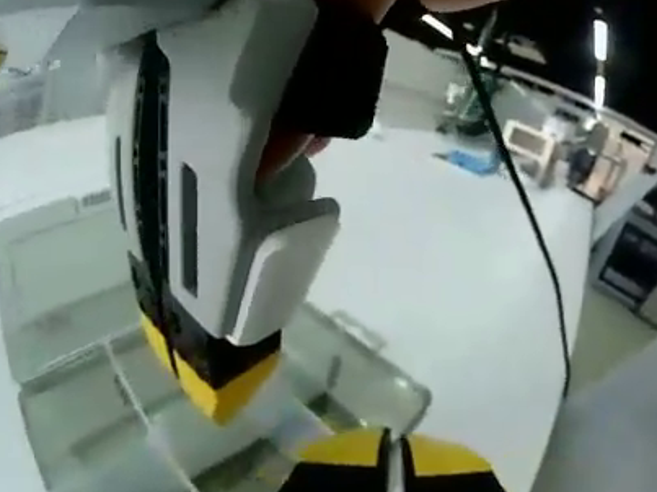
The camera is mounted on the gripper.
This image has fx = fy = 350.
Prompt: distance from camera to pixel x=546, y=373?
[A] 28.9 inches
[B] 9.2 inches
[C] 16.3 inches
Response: B

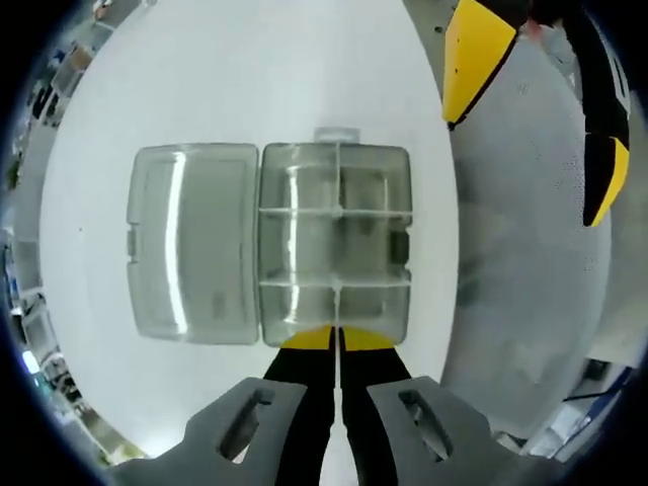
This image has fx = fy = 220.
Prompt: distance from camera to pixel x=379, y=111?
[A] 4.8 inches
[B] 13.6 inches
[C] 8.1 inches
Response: C

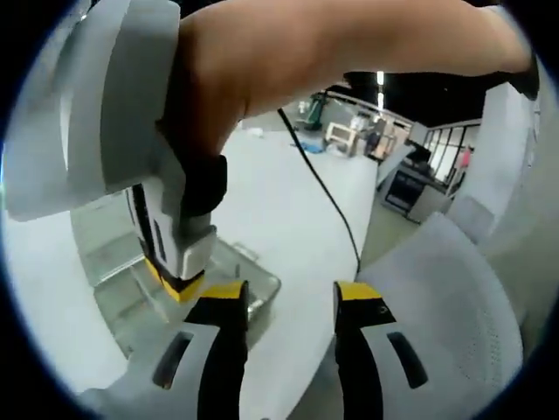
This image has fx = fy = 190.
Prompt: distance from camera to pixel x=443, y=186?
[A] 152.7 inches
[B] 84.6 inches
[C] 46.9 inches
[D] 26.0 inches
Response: B

